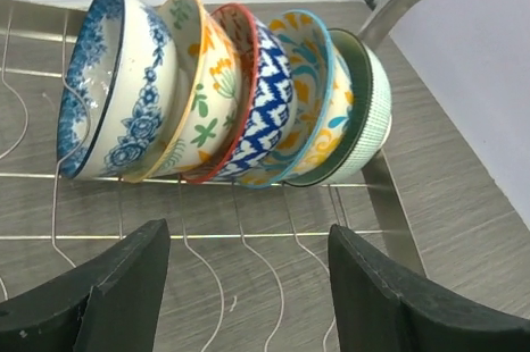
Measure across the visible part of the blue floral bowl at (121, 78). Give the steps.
Physical size ≈ 9.8 cm
Opposite edges: (90, 177), (146, 4)
Apparent size = √((146 - 90)² + (177 - 4)²) = 182 px
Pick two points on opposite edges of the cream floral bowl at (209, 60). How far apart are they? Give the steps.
Physical size ≈ 9.0 cm
Opposite edges: (174, 173), (208, 14)
Apparent size = √((208 - 174)² + (173 - 14)²) = 163 px
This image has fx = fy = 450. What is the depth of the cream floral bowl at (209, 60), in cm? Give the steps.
Distance from the camera = focal length × physical size / apparent size = 450 × 9.0 / 163 = 24.8 cm
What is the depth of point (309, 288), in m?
0.339
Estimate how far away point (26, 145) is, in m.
0.326
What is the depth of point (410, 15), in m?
0.599
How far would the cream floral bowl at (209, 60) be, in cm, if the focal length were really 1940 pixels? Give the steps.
Distance from the camera = focal length × physical size / apparent size = 1940 × 9.0 / 163 = 107.1 cm
